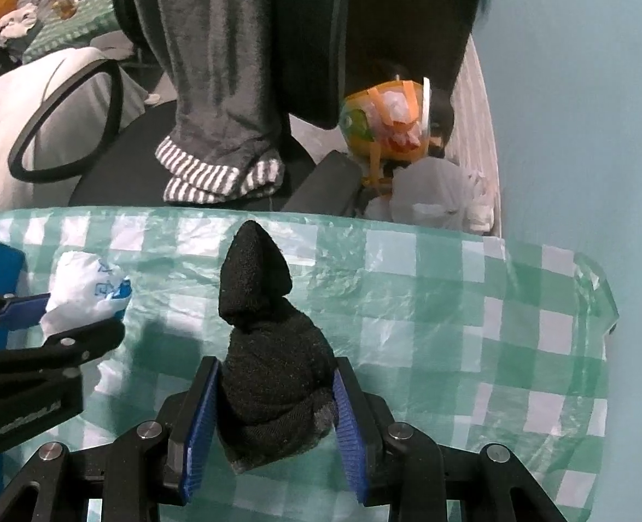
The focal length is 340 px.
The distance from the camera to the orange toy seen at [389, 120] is 694 millimetres.
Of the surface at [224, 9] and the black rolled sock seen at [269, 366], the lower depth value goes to the black rolled sock seen at [269, 366].
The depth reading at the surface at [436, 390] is 203 millimetres.
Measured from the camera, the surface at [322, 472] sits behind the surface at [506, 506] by 144 millimetres.
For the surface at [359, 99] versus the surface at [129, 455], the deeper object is the surface at [359, 99].
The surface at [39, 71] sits 758 millimetres from the camera.
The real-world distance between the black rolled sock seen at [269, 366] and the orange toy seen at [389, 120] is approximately 708 millimetres.
